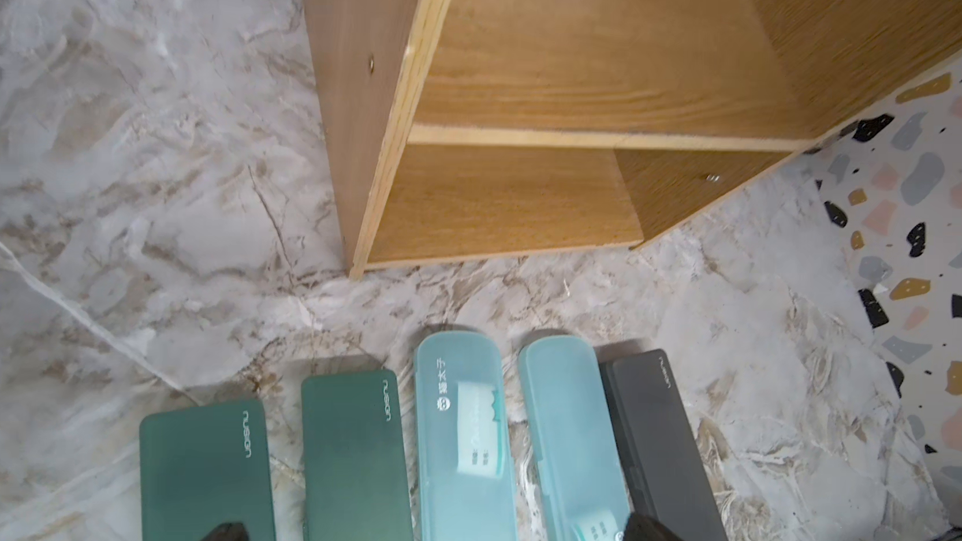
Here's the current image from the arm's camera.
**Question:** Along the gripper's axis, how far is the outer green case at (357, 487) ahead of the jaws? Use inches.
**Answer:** 4.8 inches

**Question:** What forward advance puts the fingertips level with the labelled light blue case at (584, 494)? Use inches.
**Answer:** 6.3 inches

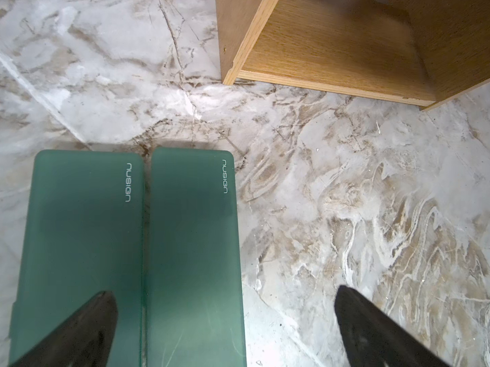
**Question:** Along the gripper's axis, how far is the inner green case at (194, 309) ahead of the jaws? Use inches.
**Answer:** 1.5 inches

